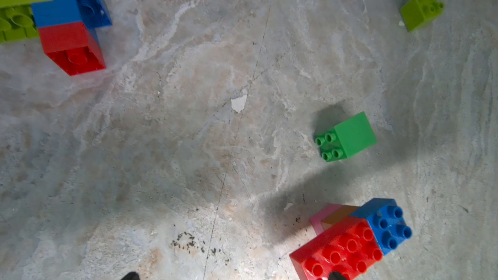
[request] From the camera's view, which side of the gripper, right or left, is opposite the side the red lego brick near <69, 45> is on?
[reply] right
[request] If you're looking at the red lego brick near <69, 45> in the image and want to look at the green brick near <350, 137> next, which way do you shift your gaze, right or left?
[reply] right
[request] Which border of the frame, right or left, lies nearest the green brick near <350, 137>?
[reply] right
